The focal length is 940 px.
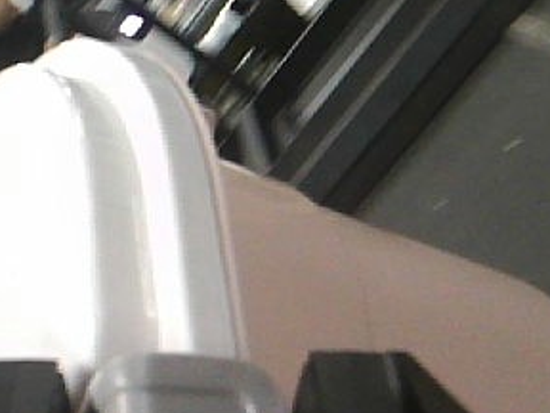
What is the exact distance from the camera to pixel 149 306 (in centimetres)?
14.3

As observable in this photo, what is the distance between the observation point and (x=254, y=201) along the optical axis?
0.867 ft

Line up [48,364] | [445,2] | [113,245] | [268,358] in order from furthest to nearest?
[445,2]
[268,358]
[113,245]
[48,364]

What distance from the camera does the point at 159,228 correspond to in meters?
0.163

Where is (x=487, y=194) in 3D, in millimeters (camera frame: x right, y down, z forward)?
(174, -11, 808)

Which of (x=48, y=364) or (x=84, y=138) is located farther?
(x=84, y=138)

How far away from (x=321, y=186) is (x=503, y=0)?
0.266 meters

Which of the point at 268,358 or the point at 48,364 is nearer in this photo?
the point at 48,364

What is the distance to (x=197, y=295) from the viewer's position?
146 mm

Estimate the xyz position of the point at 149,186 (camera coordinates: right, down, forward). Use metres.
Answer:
(-0.023, -0.004, 0.172)

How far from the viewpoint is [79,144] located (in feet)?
0.577

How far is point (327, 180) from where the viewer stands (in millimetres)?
1038

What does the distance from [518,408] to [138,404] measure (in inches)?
8.96

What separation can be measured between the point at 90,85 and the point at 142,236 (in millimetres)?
42

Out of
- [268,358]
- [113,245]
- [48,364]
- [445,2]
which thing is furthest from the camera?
[445,2]

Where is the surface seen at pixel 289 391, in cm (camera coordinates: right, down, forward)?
(0.3, 4.3, 22.4)

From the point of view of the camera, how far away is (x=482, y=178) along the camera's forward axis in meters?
0.831

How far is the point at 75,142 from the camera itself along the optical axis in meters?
0.177

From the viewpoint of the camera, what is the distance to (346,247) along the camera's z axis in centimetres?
27.7

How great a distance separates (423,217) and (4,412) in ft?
2.614

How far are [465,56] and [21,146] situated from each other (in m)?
0.799

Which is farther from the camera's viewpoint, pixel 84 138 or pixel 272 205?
pixel 272 205

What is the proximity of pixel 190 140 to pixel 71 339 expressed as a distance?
0.165 feet
